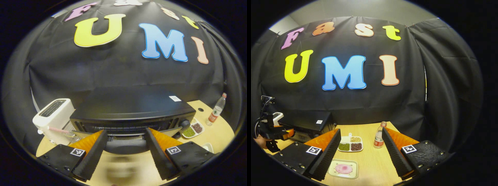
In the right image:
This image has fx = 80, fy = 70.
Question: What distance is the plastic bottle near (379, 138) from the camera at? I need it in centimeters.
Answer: 37.9

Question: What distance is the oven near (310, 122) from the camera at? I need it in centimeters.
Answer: 32.4

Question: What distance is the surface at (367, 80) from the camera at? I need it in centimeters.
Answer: 63.7

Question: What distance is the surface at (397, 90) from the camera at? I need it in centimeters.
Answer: 70.6

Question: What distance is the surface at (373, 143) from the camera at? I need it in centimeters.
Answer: 45.5

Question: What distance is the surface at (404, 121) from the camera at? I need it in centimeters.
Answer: 74.9

